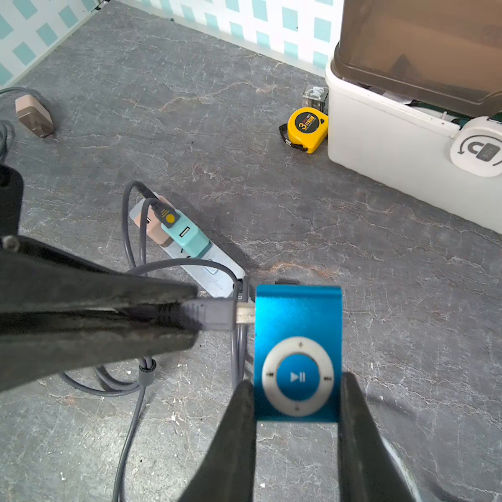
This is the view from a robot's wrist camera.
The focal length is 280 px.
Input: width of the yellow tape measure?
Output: Approx. 2.3 inches.
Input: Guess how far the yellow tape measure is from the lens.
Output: Approx. 15.7 inches.
